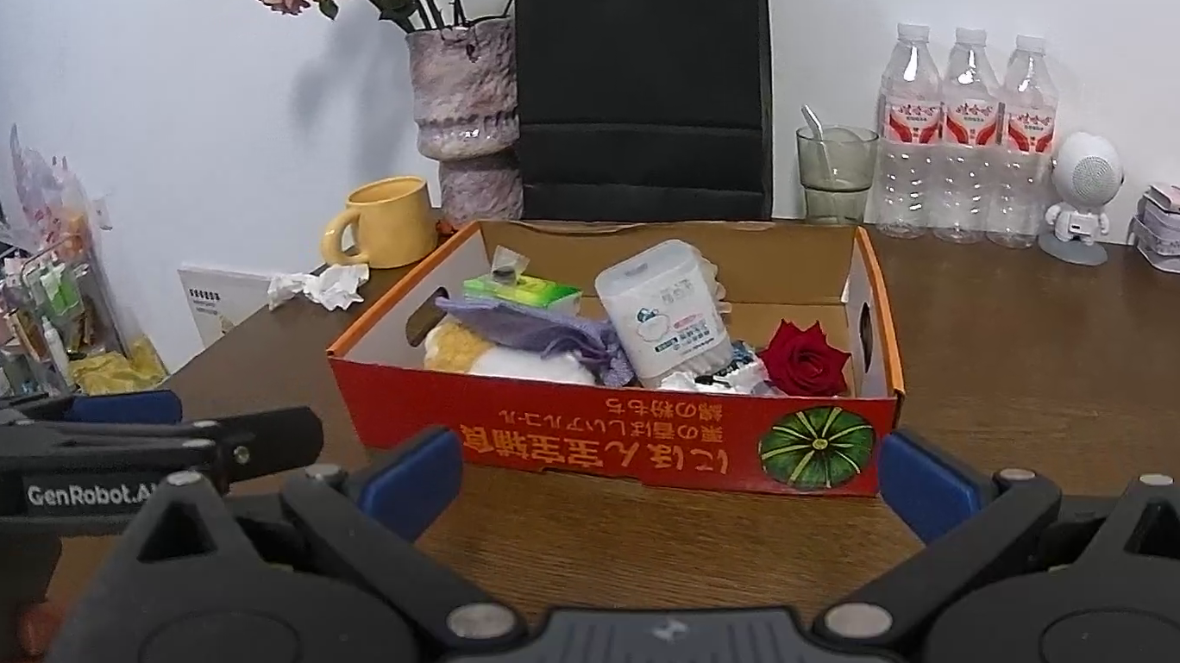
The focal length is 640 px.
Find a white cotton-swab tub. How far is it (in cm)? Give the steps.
Position in the image: (668, 311)
Endpoints: (641, 252), (688, 370)
Apparent size = sqrt((688 - 641)^2 + (370 - 252)^2) = 127 px
Actual size: about 8.1 cm
Depth = focal length * actual size / apparent size = 640 * 8.1 / 127 = 40.8 cm
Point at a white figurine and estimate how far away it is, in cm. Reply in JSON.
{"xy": [1082, 195], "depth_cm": 56.3}
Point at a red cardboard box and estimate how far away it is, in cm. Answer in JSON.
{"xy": [620, 440], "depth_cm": 33.1}
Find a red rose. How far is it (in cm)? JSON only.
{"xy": [806, 359], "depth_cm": 38.2}
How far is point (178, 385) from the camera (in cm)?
44.4
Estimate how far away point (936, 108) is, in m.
0.59
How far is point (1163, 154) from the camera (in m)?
0.57
